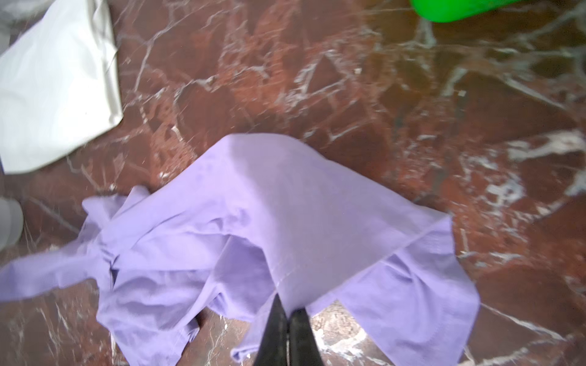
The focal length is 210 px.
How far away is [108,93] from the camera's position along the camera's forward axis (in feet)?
1.11

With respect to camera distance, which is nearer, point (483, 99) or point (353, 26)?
point (483, 99)

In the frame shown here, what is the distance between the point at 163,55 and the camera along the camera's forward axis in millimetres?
325

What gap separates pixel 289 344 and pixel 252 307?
160 millimetres

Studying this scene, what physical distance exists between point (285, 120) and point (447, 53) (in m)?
0.17

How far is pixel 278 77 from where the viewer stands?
0.858ft

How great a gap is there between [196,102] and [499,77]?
34.6 cm

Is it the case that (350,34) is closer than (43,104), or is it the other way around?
(350,34)

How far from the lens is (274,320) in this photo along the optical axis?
0.07 metres

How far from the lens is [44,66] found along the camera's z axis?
37.6cm

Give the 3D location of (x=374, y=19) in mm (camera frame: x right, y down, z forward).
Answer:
(99, -171, 228)

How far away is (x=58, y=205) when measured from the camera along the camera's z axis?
1.280ft

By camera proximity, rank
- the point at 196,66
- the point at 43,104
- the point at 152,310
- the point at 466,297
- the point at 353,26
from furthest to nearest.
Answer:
the point at 43,104 > the point at 196,66 > the point at 152,310 > the point at 353,26 > the point at 466,297

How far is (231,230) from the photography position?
0.845 feet

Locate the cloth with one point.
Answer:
(286, 206)

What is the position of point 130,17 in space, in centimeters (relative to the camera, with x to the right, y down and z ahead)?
(-26.5, -26.8, 35.3)

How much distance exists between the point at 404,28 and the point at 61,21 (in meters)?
0.53

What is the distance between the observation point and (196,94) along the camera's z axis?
300 millimetres
